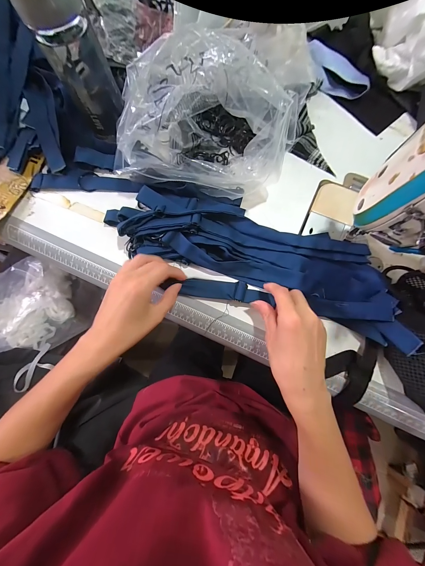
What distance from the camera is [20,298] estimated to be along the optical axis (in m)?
0.588

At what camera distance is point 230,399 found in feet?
1.535

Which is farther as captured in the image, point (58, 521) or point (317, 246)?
point (317, 246)

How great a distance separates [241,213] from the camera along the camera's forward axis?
35.5cm

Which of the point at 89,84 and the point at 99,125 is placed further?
the point at 99,125

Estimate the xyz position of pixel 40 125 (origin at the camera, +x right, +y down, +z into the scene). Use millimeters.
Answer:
(-271, -248, 363)

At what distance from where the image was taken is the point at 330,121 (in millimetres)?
403

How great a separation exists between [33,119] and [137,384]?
0.551 m

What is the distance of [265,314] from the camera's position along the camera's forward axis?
0.951ft

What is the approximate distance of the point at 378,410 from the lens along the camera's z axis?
11.96 inches

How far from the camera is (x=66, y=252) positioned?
35.6 centimetres

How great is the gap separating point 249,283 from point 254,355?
0.102m

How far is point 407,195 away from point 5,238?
1.765ft

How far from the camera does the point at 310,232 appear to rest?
34.8 centimetres

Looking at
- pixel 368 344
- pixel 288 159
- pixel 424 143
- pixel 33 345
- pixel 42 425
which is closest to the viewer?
pixel 424 143

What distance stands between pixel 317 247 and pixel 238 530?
312 mm

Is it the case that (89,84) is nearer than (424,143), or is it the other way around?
(424,143)

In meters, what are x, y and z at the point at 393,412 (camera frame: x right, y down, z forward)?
(0.237, 0.169, 0.300)

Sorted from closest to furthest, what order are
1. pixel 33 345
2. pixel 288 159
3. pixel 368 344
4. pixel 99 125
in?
pixel 368 344 < pixel 99 125 < pixel 288 159 < pixel 33 345

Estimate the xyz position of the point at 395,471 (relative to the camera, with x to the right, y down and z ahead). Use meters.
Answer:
(0.713, 0.736, 0.896)

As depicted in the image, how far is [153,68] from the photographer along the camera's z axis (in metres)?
0.250

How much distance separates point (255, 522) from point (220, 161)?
44.4cm

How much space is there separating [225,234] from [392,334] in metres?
0.247
